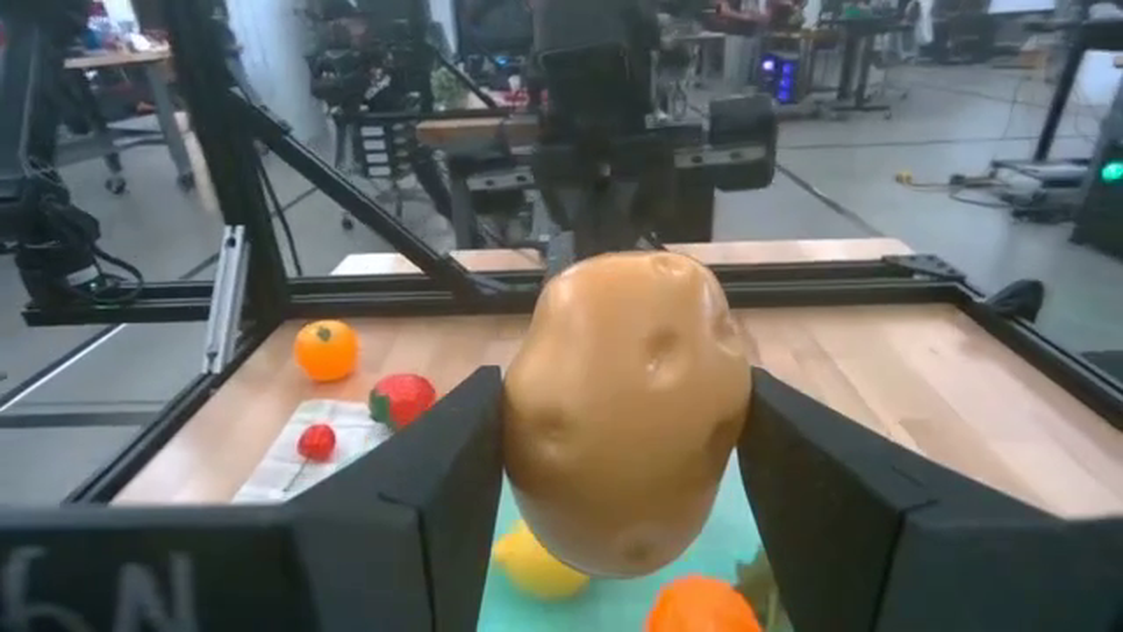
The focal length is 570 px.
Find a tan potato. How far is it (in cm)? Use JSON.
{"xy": [625, 387], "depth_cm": 9.0}
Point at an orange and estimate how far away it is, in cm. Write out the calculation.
Pixel: (699, 604)
Edge pixels: (655, 603), (748, 603)
Span in the image = 748 - 655 = 93 px
Real span ≈ 4.2 cm
Depth = focal length · real span / span in the image = 570 · 4.2 / 93 = 25.7 cm
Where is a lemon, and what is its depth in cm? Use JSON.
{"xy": [544, 578], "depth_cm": 28.5}
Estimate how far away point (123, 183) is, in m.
4.196
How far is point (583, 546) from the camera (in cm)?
9.7
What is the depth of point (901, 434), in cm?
40.9
